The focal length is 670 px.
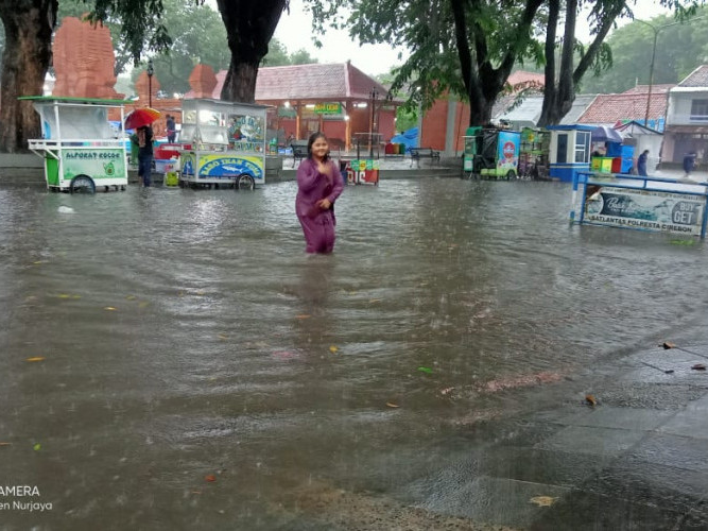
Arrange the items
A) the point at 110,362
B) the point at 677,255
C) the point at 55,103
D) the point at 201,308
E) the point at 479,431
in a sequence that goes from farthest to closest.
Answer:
the point at 55,103
the point at 677,255
the point at 201,308
the point at 110,362
the point at 479,431

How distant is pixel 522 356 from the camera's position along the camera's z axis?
503 cm

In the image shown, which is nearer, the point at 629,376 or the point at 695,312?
the point at 629,376

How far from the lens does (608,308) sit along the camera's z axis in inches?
257

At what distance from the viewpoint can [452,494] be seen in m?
2.94

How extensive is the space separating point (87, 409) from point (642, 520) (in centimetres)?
289

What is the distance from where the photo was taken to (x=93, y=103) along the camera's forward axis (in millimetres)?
15194

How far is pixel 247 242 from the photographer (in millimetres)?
9523

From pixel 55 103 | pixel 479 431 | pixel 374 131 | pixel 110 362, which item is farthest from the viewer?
pixel 374 131

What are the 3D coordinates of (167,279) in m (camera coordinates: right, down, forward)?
(-1.98, 0.15, 7.09)

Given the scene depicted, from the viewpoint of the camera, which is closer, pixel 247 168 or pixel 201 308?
pixel 201 308

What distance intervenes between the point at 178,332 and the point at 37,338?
1.03 metres

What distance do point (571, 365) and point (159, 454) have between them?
299 cm

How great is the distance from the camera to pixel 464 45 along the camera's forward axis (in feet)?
78.1

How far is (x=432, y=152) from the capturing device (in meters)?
31.7

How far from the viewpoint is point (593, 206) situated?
41.2ft

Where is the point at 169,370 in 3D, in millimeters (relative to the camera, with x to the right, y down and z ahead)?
(-1239, 701, 4481)

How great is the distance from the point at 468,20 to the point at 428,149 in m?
8.59

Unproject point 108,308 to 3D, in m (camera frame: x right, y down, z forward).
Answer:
(-2.17, 0.38, 5.90)

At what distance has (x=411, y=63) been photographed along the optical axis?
2754 cm

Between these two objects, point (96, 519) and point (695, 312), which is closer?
point (96, 519)

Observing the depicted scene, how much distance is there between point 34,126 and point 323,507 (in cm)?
1728

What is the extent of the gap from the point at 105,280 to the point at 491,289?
408cm
